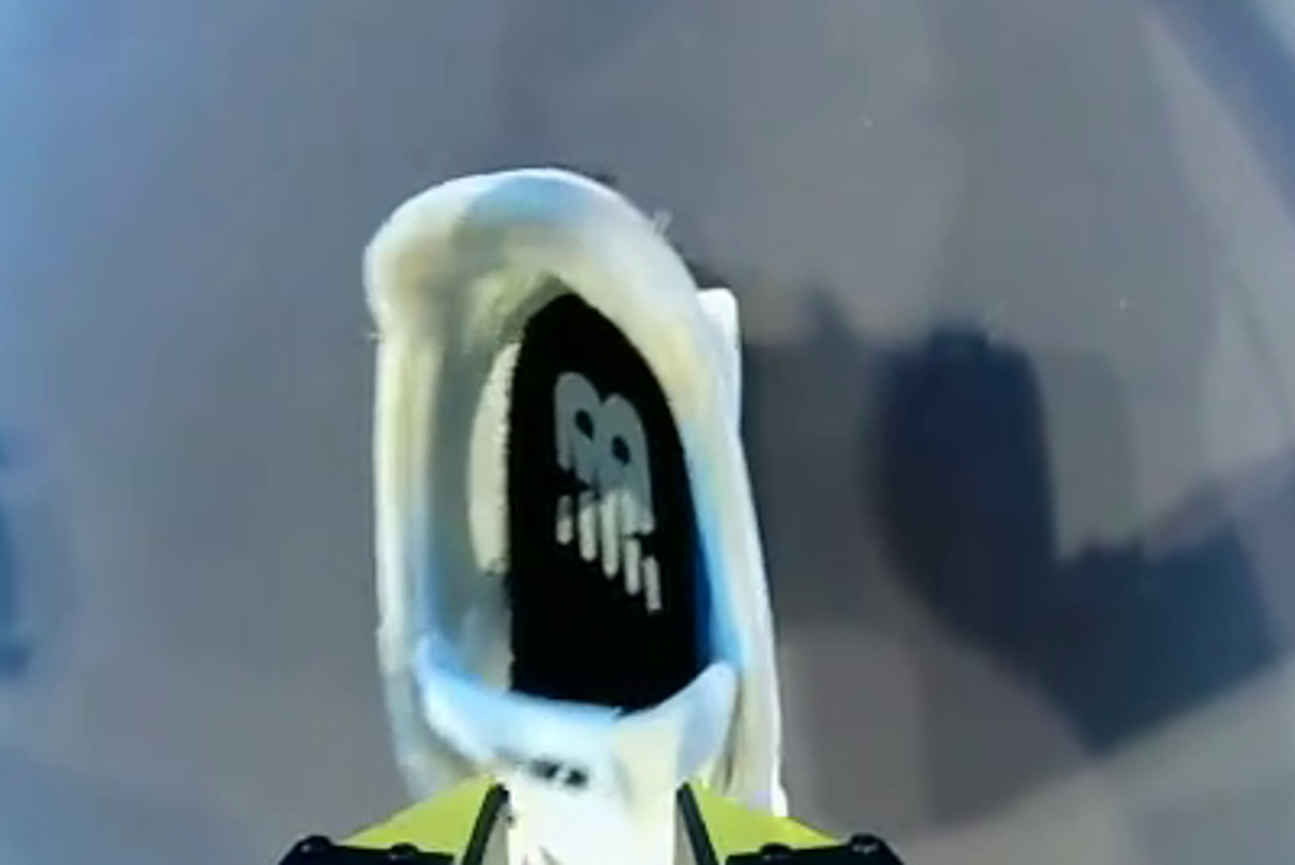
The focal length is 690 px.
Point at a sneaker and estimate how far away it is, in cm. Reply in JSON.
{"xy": [574, 636], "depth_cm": 17.8}
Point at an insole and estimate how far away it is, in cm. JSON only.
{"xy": [603, 545], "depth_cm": 17.3}
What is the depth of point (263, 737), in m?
0.241
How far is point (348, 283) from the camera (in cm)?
21.2
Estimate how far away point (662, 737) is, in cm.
11.1
